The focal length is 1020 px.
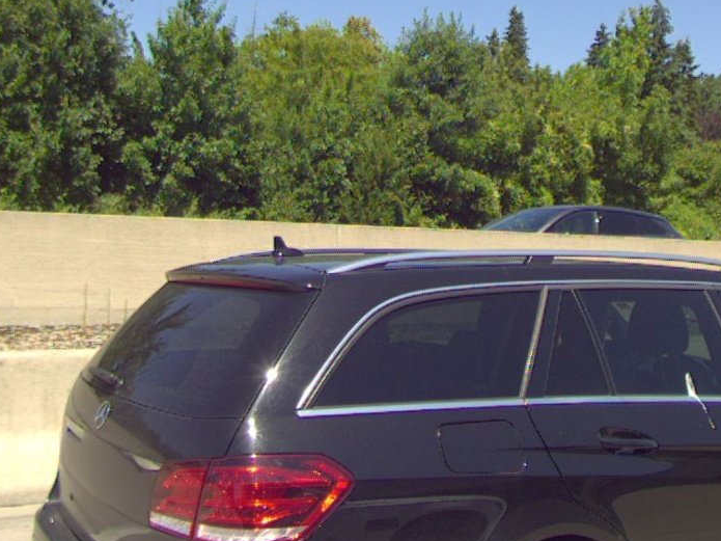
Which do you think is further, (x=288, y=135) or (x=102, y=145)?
(x=288, y=135)

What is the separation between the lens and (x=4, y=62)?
30197 millimetres

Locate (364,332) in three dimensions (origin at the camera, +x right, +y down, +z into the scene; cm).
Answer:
(1, 17, 293)

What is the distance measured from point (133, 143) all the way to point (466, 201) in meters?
12.8

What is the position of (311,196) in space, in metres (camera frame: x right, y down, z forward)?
(-1.69, -2.44, 34.95)

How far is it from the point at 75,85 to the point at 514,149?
614 inches

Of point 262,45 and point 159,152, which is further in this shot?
point 262,45

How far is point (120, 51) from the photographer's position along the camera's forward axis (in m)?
33.5

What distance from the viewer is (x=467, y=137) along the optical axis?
121ft

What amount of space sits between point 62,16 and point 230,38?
5.69 m

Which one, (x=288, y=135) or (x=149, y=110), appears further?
(x=288, y=135)

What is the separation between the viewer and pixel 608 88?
170 feet

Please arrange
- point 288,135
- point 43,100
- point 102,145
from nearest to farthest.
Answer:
point 43,100
point 102,145
point 288,135

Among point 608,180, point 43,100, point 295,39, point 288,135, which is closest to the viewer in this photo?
point 43,100

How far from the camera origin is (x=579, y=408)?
11.7 feet

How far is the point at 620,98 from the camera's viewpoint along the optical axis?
50.5 metres

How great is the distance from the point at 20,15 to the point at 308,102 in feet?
32.4

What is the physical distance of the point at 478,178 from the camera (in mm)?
36291

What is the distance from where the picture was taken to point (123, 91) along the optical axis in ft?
104

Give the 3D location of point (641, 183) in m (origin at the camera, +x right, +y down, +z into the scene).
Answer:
(11.29, -3.37, 41.16)

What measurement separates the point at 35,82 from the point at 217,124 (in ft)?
18.3

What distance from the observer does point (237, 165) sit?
32958 millimetres

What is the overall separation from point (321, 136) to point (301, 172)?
1.77m
